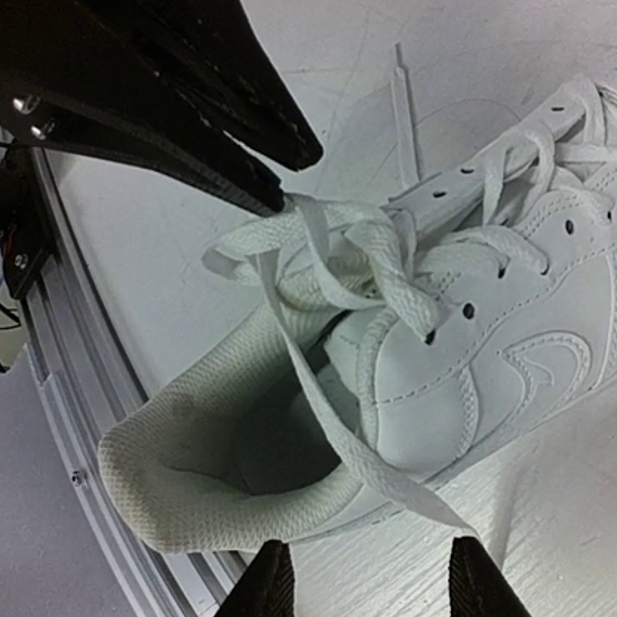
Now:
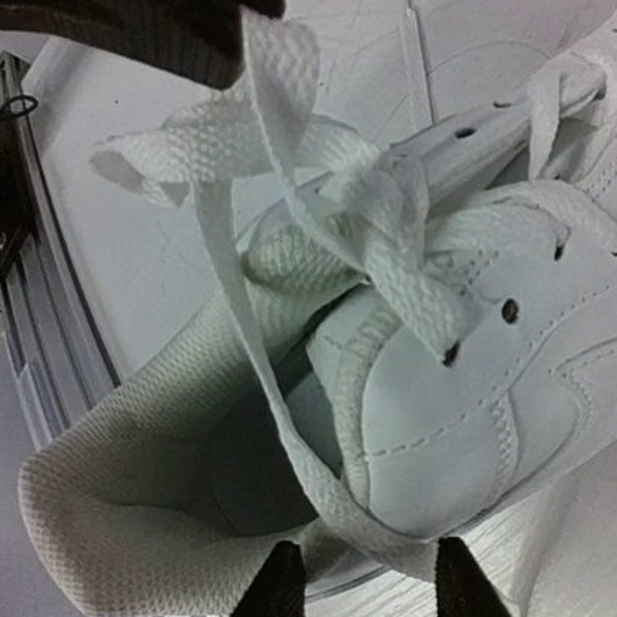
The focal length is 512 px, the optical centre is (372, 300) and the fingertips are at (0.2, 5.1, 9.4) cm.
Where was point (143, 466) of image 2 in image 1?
[195, 439]
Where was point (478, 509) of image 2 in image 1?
[457, 454]
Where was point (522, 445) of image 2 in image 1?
[482, 405]
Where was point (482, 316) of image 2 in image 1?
[450, 314]
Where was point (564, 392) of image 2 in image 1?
[509, 368]
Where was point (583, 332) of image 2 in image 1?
[521, 327]
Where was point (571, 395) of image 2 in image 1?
[515, 370]
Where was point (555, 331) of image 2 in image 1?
[500, 325]
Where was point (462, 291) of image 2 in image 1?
[437, 297]
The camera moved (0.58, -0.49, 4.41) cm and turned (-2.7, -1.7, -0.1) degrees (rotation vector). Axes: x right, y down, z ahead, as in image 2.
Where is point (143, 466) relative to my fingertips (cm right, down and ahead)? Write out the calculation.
Match in image 1: (195, 439)
Lens distortion: too large to triangulate
Depth: about 12.1 cm
Right of the camera: about -6.0 cm
Down from the camera: about 4.4 cm
Offset = (right, down, depth) - fingertips = (-6.0, 4.4, 12.1) - (0.2, 5.1, 9.4) = (-6.2, -0.7, 2.7) cm
Between the fingers? no
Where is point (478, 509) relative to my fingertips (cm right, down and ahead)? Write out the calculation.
Match in image 1: (457, 454)
Lens distortion: too large to triangulate
Depth: about 9.3 cm
Right of the camera: about 2.1 cm
Down from the camera: about 4.1 cm
Offset = (right, down, depth) - fingertips = (2.1, 4.1, 9.3) - (0.2, 5.1, 9.4) = (1.9, -1.0, -0.1) cm
Between the fingers? yes
